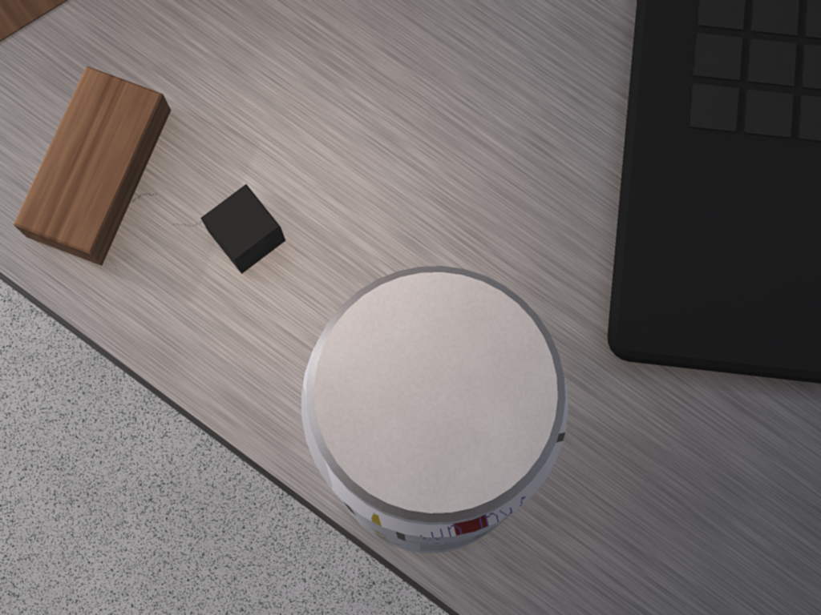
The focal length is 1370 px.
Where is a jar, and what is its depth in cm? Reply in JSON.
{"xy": [434, 406], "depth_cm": 31.4}
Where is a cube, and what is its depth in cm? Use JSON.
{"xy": [244, 228], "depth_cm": 46.1}
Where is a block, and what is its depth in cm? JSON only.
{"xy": [93, 166], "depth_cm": 46.7}
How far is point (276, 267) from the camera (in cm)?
47.8
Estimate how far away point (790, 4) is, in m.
0.484
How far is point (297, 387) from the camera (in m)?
0.469
